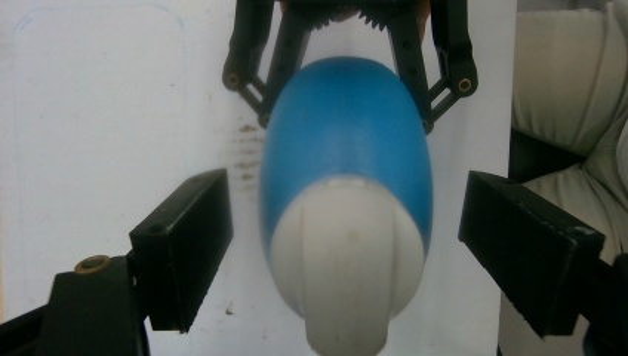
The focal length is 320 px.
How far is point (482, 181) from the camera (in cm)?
11.2
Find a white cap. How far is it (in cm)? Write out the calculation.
Position in the image: (347, 257)
Edges: (307, 188), (388, 328)
Size in pixels = √((388 − 307)² + (328 − 188)²) = 162 px
Physical size ≈ 2.9 cm
Depth = focal length × physical size ÷ size in pixels = 320 × 2.9 ÷ 162 = 5.7 cm
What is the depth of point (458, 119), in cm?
28.7
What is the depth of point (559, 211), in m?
0.090
